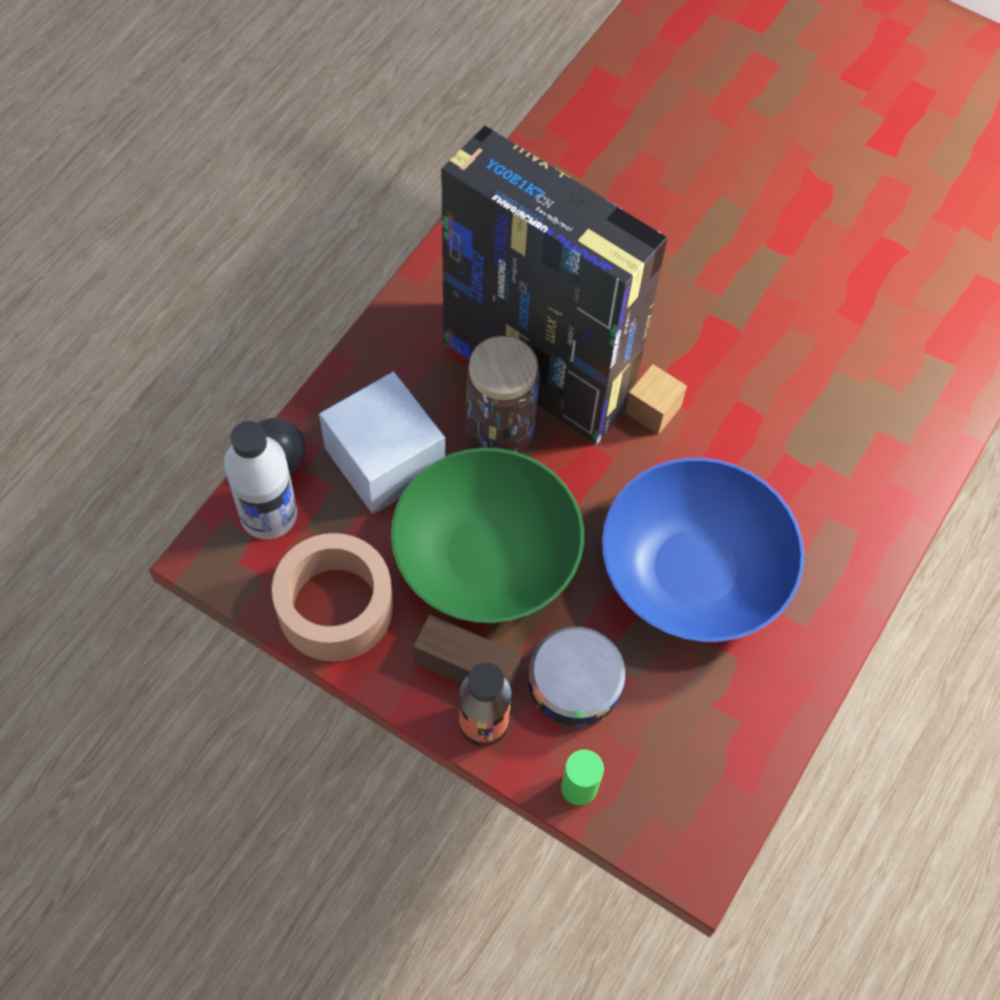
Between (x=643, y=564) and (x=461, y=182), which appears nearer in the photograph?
(x=461, y=182)

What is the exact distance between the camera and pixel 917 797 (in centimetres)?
216.6

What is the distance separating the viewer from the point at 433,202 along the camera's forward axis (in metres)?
2.64

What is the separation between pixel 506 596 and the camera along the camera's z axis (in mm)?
1325

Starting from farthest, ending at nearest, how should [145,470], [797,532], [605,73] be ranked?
[145,470] → [605,73] → [797,532]

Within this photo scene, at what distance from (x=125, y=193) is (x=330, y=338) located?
499mm

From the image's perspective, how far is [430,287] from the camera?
1.48m

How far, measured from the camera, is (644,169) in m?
1.56

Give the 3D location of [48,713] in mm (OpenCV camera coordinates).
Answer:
(-690, 326, 2186)

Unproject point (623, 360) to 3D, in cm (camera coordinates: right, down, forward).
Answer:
(11.2, -12.7, 130.2)

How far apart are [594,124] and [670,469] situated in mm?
461

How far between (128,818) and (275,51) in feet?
4.96

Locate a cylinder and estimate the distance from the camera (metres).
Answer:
[582,777], 1.194 metres

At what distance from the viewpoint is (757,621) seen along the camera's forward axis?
1289 millimetres

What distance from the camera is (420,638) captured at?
49.84 inches

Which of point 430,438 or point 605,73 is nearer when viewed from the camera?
point 430,438

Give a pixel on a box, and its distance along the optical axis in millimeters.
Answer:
(547, 277), 1233 millimeters

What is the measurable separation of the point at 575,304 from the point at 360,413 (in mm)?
236

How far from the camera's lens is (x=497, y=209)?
3.948 feet
